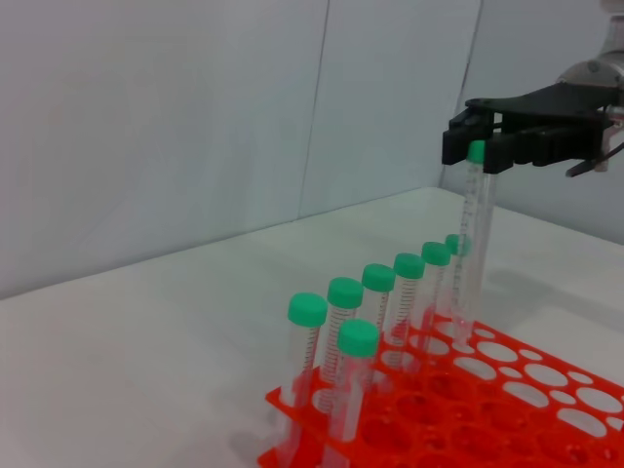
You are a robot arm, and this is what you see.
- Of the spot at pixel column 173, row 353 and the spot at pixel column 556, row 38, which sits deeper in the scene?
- The spot at pixel column 556, row 38.
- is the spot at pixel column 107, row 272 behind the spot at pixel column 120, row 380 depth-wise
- Yep.
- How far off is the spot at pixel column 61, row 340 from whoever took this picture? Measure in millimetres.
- 464 mm.
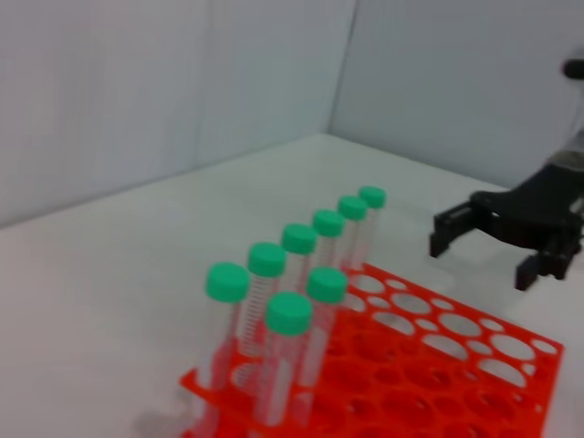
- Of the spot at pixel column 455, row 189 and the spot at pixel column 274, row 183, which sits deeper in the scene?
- The spot at pixel column 455, row 189.
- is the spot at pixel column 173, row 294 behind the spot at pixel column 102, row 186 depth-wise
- Nope.
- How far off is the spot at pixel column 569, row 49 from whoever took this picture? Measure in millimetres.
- 798 mm.
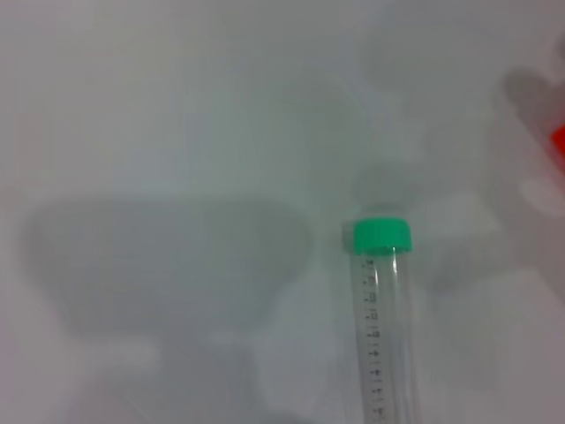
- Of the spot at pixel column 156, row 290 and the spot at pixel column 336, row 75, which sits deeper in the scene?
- The spot at pixel column 336, row 75.
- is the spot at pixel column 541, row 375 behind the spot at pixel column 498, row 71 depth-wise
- Nope.
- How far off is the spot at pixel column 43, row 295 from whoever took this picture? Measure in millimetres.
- 192 mm.
